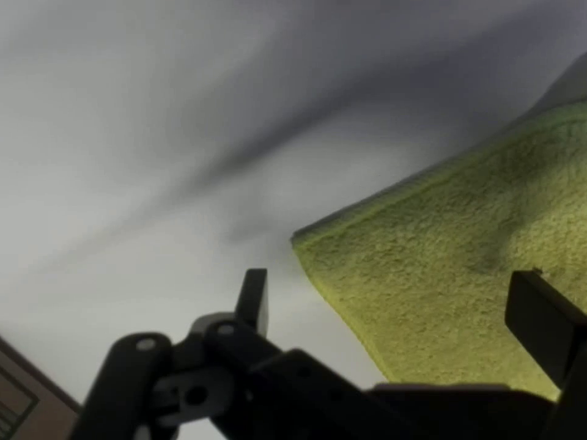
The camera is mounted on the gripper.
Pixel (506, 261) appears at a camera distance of 0.176 meters.
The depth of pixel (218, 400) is 0.116 meters.
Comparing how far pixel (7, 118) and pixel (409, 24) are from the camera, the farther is pixel (7, 118).
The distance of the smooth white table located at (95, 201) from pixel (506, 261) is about 0.168 meters.
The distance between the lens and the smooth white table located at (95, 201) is 0.186 meters.
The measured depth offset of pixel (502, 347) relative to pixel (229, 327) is 0.079 meters.
